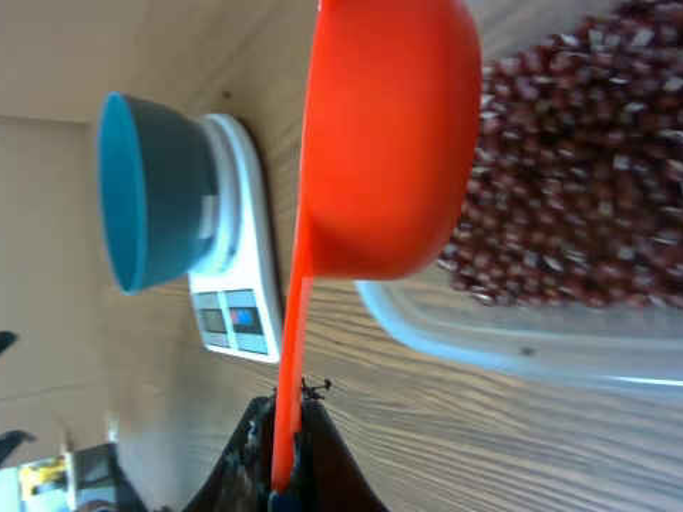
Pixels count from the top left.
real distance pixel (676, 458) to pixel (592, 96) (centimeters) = 13
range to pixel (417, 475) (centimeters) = 27
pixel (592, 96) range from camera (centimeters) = 15
